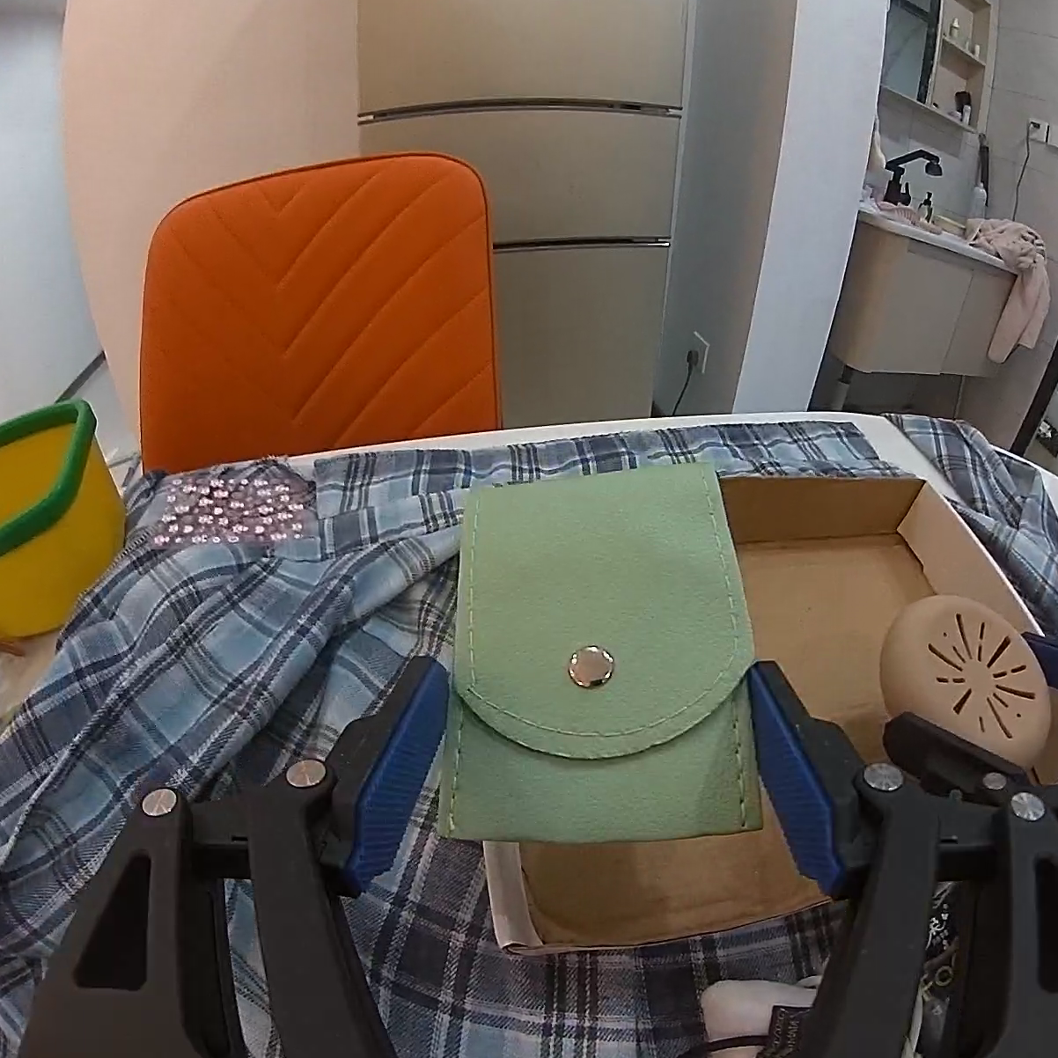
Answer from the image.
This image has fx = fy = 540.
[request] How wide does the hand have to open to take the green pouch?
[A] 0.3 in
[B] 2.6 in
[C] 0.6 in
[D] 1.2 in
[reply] [B]
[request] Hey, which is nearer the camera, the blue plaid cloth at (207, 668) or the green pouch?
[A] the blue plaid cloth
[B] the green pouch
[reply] [B]
